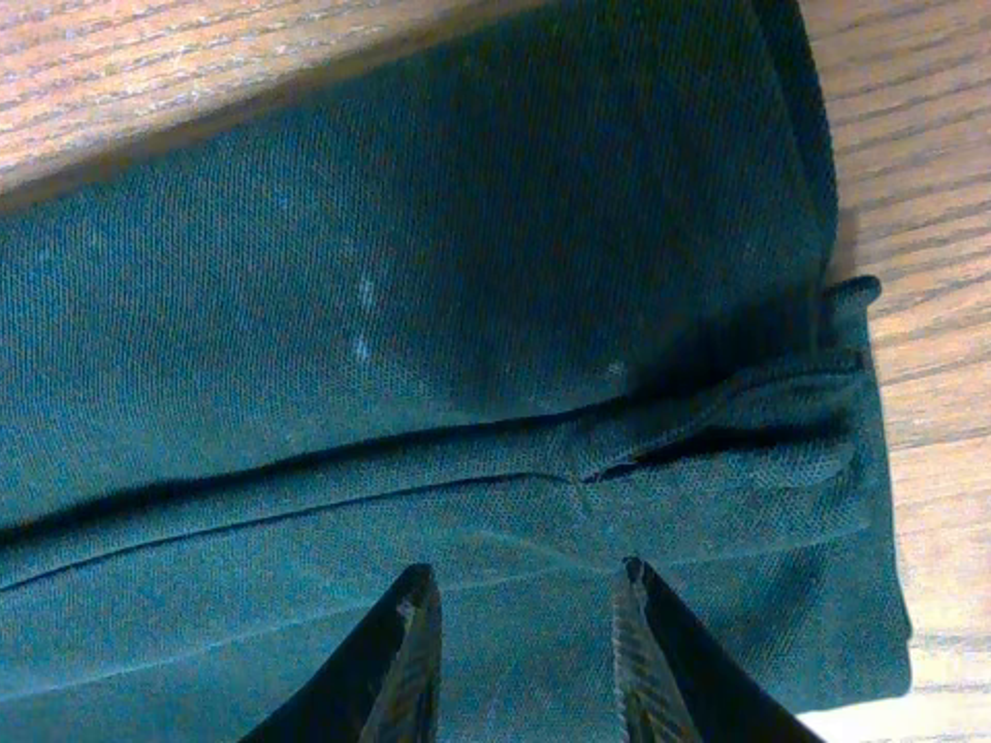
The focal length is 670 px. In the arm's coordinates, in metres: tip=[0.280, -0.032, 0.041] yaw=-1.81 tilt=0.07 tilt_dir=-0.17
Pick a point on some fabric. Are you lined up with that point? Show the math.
Fabric: at (434, 329)
Spot straight below the gripper: (524, 450)
Offset right in the image ≈ -0.017 m
Offset up in the image ≈ 0.027 m
Image right, in the arm's axes = (cos(yaw), sin(yaw)) = (cos(-1.81), sin(-1.81)) = (-0.237, -0.972)
Image up, in the arm's axes = (-sin(yaw), cos(yaw)) = (0.972, -0.237)
Move = offset right * image right + offset up * image up = -0.017 * (-0.237, -0.972) + 0.027 * (0.972, -0.237) = (0.030, 0.010) m
New position = tip + move = (0.280, -0.032) + (0.030, 0.010) = (0.310, -0.022) m
Length of the move = sqrt(0.030^2 + 0.010^2) = 0.032 m
Lined up (within 0.02 m)? 0.032 >= 0.02, so no
